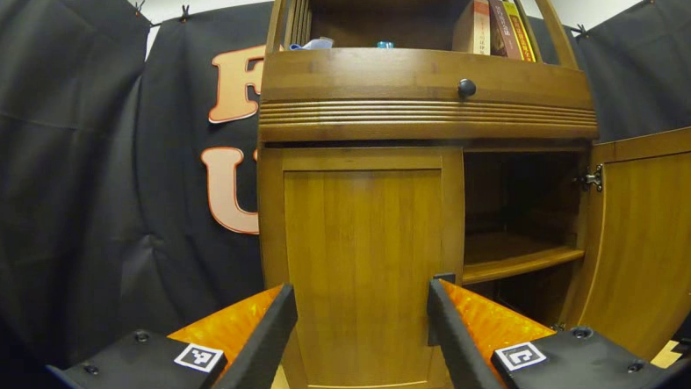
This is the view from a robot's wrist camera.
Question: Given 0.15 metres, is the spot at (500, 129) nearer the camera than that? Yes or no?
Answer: No.

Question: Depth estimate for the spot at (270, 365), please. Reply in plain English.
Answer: I'd estimate 0.103 metres.

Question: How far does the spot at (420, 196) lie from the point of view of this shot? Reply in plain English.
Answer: About 0.370 metres from the camera.

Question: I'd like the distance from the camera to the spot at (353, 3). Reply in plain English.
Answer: Close to 0.680 metres.

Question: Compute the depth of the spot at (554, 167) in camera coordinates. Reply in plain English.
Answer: 0.473 metres.

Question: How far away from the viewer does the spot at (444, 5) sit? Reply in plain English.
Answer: That's 0.657 metres.

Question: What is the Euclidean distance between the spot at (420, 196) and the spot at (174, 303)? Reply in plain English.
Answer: My estimate is 0.999 metres.

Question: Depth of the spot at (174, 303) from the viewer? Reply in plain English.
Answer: Maybe 0.841 metres.

